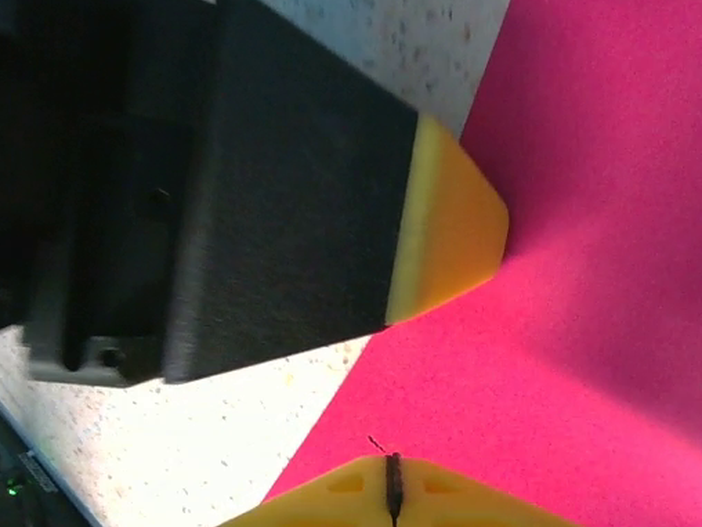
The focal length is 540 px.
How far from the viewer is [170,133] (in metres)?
0.09

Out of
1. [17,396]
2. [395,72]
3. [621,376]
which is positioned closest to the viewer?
[621,376]

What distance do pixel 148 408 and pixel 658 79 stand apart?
0.752ft

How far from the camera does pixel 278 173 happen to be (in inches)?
3.27

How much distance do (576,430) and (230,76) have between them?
9.7cm

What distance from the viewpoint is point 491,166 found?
0.12 meters

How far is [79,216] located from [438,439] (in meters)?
0.10

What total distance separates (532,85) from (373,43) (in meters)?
0.04

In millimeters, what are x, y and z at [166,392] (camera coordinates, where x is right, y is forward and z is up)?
(-77, 230, -54)

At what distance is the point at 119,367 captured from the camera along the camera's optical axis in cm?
8.6

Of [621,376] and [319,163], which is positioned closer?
[319,163]

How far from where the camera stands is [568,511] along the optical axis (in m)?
0.12

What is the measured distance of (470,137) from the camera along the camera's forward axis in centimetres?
12.0

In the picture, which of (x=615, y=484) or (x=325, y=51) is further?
(x=615, y=484)

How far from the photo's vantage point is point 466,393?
130 millimetres

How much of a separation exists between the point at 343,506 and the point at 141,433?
20.9 centimetres

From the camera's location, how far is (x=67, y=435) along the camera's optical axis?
0.32 metres

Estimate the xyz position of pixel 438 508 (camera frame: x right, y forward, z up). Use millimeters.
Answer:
(12, 70, -33)

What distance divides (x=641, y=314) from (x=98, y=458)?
285mm

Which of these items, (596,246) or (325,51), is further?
(596,246)

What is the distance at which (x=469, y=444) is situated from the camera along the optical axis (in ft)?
0.43

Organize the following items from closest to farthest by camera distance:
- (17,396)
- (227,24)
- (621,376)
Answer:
(227,24), (621,376), (17,396)

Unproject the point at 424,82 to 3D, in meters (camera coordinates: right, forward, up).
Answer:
(0.017, 0.126, 0.042)
